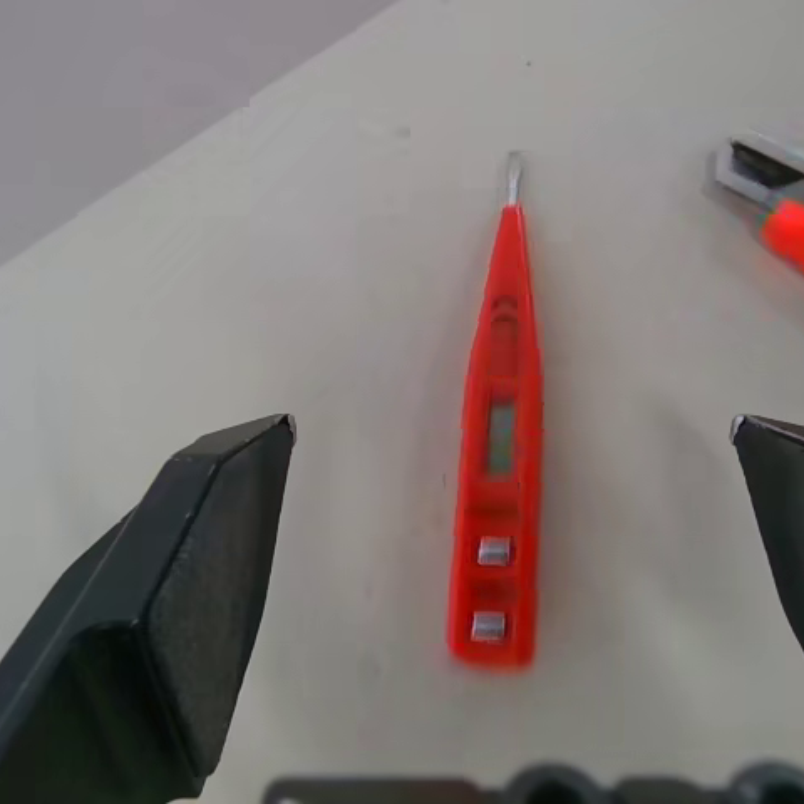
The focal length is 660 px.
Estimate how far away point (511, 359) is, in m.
0.146
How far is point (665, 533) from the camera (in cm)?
13.5
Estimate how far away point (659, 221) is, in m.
0.161
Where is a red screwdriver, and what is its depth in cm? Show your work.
Location: (496, 503)
Opposite edges: (460, 412), (541, 415)
Span in pixels = √((541 − 460)² + (415 − 412)²) = 81 px
True span ≈ 1.7 cm
Distance = focal length × true span / span in pixels = 660 × 1.7 / 81 = 13.9 cm
